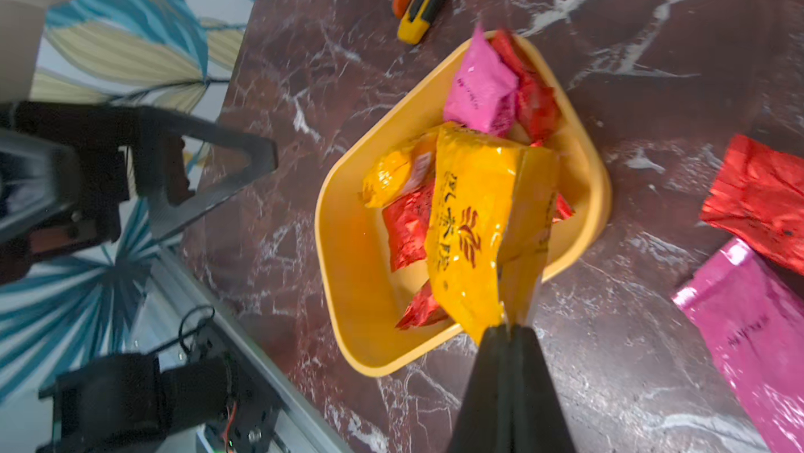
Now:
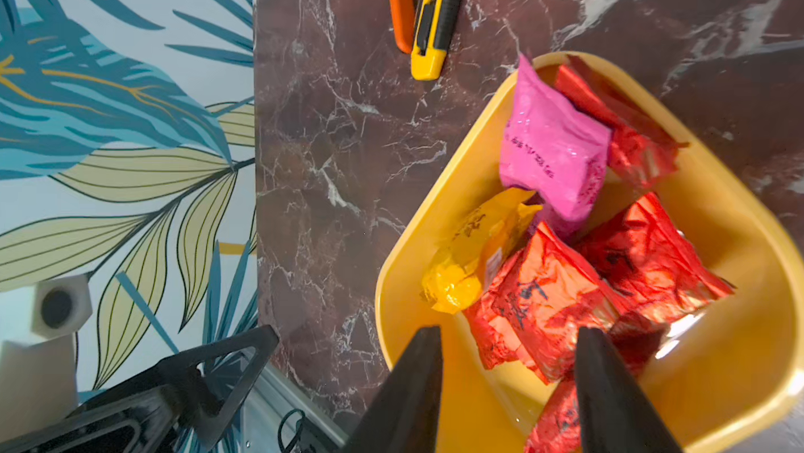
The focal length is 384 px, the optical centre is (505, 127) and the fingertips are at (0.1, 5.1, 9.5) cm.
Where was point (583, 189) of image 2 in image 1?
[495, 122]
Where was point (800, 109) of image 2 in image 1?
[642, 114]
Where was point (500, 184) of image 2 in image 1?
[441, 120]
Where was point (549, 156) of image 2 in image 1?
[479, 94]
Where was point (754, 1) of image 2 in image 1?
[634, 42]
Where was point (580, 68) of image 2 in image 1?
[513, 42]
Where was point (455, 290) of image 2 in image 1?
[389, 177]
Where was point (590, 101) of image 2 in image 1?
[511, 60]
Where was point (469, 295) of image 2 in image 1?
[399, 179]
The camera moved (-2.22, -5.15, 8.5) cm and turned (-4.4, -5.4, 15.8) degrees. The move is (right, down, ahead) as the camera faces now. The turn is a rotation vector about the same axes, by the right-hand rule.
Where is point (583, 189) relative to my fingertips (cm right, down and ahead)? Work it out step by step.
Same point in image 1: (495, 122)
Lens distortion: small
With the camera's turn undone = (495, 122) rotated by (4.4, 5.4, -15.8) degrees = (526, 91)
Parallax in y = 91 − 189 = -98 px
Pixels from centre = 91 − 127 = -36 px
Depth = (focal length × move down − pixels from centre × move ahead) ÷ parallax = (384 × (-5.15) − (-36) × 8.5) ÷ (-98) = (-1977.6 − (-306)) ÷ (-98) = -1671.6 ÷ (-98) = 17.1 cm
Right of the camera ≈ 3.5 cm
Down from the camera ≈ 2.6 cm
From the fingertips = (right, down, depth) − fingertips = (3.5, 2.6, 17.1) − (0.1, 5.1, 9.5) = (3.4, -2.5, 7.6) cm
Between the fingers? no
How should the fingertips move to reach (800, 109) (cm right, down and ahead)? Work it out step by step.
Same point in image 1: (642, 114)
Lens distortion: small
With the camera's turn undone = (642, 114) rotated by (4.4, 5.4, -15.8) degrees = (672, 40)
Parallax in x = 672 − 800 = -128 px
Pixels from centre = 672 − 505 = 167 px
Depth = (focal length × move right − pixels from centre × move ahead) ÷ parallax = (384 × (-2.22) − 167 × 8.5) ÷ (-128) = (-852.48 − 1419.5) ÷ (-128) = -2271.98 ÷ (-128) = 17.7 cm
Right of the camera ≈ 13.7 cm
Down from the camera ≈ -0.7 cm
From the fingertips = (right, down, depth) − fingertips = (13.7, -0.7, 17.7) − (0.1, 5.1, 9.5) = (13.6, -5.8, 8.2) cm
Between the fingers? no
